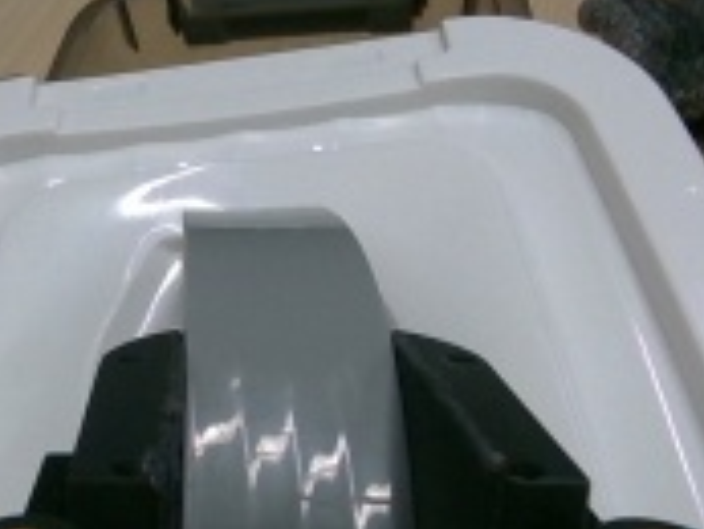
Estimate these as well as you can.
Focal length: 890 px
Question: Would you say point x=22, y=140 lies more than 3 inches from where the camera is?
A: Yes
B: No
Answer: A

Question: From where this photo was taken, how far away is point x=168, y=10?
A: 8.1 inches
B: 13.8 inches
C: 23.6 inches
Answer: B

Question: What's the depth to point x=482, y=34?
A: 8.5 inches
B: 15.6 inches
Answer: A

Question: So how much further back is point x=42, y=22 than point x=510, y=164, then?
A: 26.8 inches
B: 14.4 inches
Answer: B

Question: Is the gap between the camera and point x=71, y=388 smaller than 3 inches?
A: Yes
B: No
Answer: B

